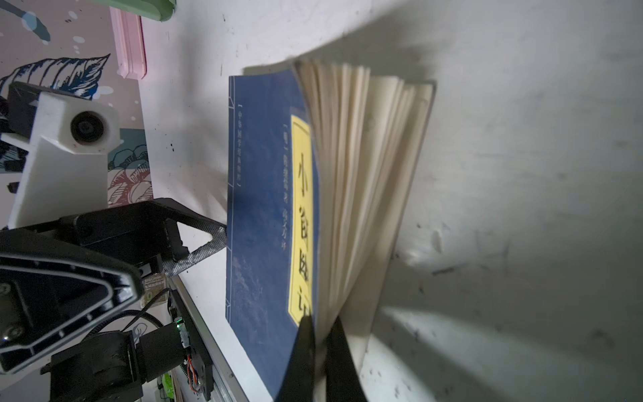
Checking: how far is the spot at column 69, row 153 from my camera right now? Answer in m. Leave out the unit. 0.151
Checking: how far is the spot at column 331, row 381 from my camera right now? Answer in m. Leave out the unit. 0.063
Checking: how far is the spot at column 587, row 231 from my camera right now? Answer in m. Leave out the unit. 0.048
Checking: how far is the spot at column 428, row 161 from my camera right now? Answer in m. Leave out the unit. 0.068
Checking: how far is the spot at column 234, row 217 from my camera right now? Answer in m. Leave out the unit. 0.162
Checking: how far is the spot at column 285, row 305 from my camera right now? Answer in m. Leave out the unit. 0.122
